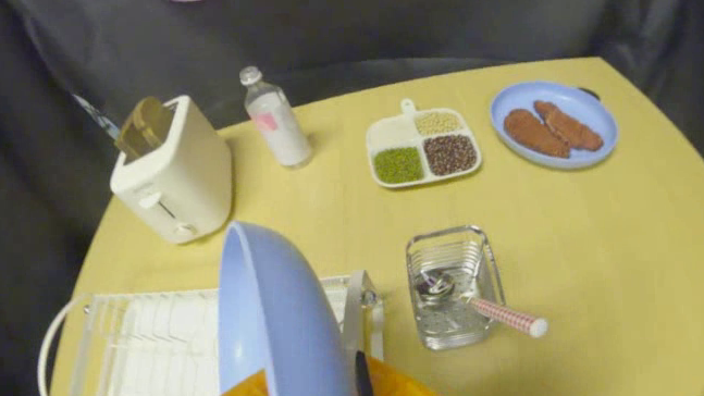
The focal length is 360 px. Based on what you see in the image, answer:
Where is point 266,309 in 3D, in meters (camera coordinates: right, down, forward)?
(-0.025, 0.037, 0.096)

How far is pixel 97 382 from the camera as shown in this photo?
1.278 ft

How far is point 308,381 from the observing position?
0.080 m

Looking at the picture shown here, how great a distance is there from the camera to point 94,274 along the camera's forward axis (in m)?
0.571

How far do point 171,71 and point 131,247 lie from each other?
1.556 feet

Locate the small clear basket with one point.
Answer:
(453,286)

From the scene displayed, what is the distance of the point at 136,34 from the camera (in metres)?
0.613

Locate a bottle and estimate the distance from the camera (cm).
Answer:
[278,120], 49.8 cm

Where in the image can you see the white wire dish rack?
(141, 361)

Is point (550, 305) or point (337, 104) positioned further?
point (337, 104)

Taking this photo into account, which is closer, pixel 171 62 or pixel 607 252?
pixel 607 252

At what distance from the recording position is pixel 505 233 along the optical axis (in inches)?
16.09

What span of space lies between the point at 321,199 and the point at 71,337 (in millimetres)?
584

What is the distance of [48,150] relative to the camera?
23.54 inches

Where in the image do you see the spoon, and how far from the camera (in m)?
(501, 316), 0.224 m

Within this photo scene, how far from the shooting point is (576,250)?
366 millimetres

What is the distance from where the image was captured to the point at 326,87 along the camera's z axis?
32.64 inches

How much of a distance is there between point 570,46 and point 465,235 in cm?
67.8

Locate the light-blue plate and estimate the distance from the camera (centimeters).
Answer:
[293, 383], 7.8 centimeters

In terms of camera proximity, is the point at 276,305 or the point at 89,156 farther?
the point at 89,156

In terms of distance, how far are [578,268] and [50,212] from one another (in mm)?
979

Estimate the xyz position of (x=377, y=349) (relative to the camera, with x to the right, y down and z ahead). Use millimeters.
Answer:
(28, 184, 347)

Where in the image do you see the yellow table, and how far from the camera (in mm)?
(631, 274), 322 mm
